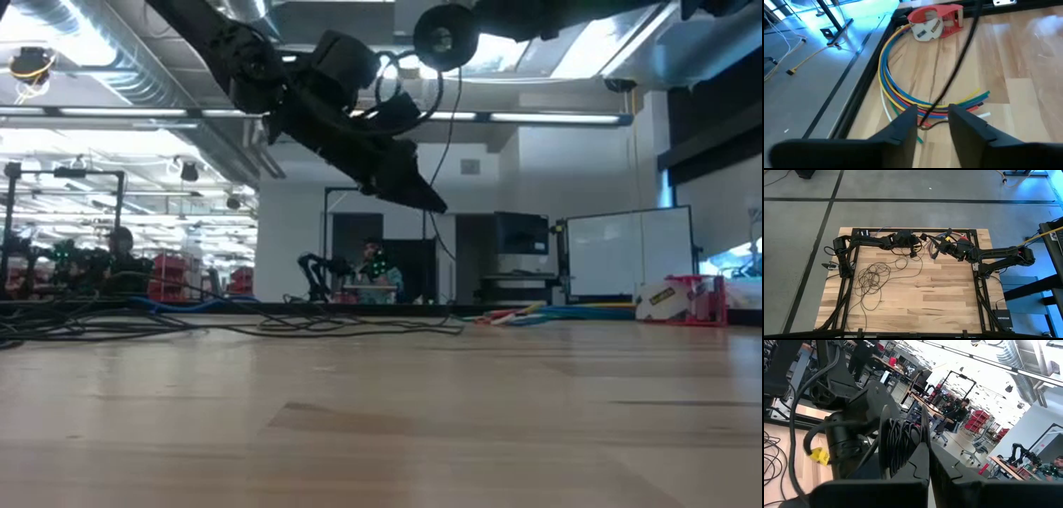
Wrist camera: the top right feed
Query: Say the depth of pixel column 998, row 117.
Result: 0.229 metres.
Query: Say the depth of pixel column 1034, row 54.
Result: 0.286 metres.
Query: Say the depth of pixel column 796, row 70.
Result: 2.139 metres.
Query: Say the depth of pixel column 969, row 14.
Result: 0.412 metres.
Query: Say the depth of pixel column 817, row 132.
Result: 1.343 metres.
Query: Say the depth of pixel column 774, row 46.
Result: 2.862 metres.
